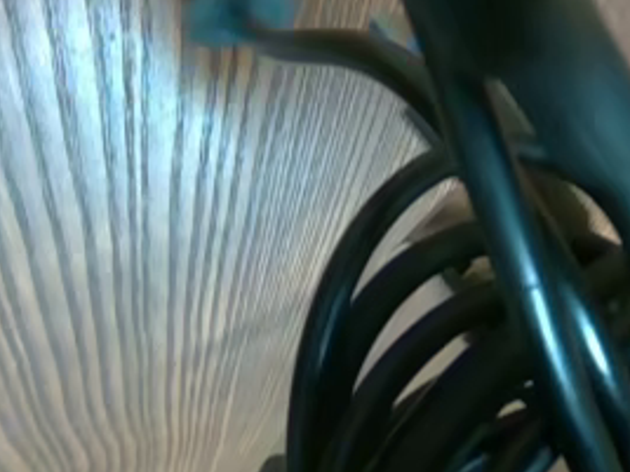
- The point at 31,402 nearer to the lens than the point at 38,17? Write 1 for yes and 0 for no.
- 0
- which is nearer, the point at 269,360 or the point at 43,130
Answer in a sentence.
- The nearer one is the point at 43,130.
- Need to know the nearer one: the point at 36,27 or the point at 381,109. Tell me briefly.
- the point at 36,27
- The point at 248,31 — depth? Tell me briefly.
- Approximately 172 millimetres.
